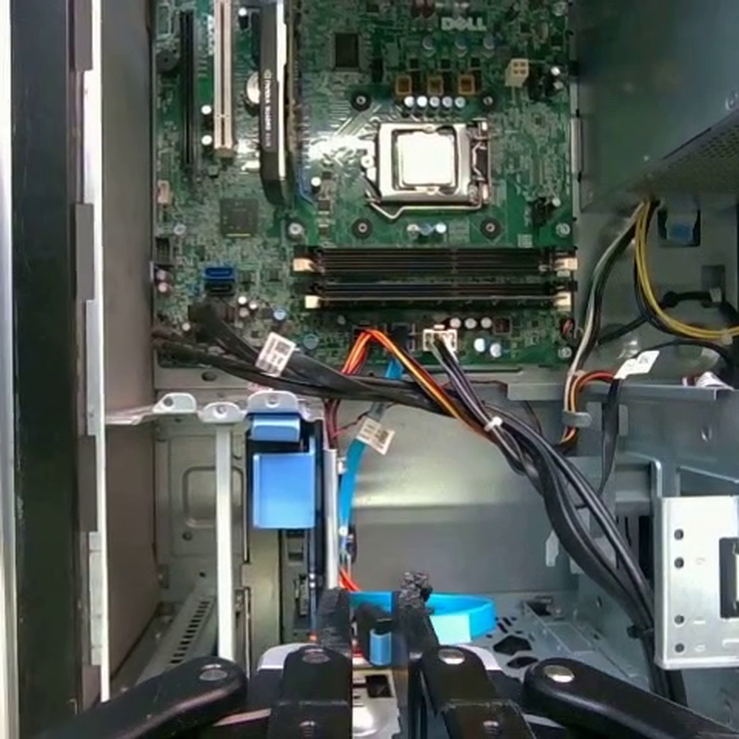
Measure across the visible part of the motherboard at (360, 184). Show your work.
Actual span: about 24.3 cm
Edge pixels: (156, 184), (571, 184)
Span in the image = 571 - 156 = 415 px
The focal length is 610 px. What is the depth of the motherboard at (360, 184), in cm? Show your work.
Distance from the camera = focal length * actual span / span in the image = 610 * 24.3 / 415 = 35.7 cm
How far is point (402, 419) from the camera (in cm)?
37.0
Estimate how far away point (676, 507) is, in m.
0.211
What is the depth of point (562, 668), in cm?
10.9
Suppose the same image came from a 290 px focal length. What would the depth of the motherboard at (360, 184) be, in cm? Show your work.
Distance from the camera = focal length * actual span / span in the image = 290 * 24.3 / 415 = 17.0 cm
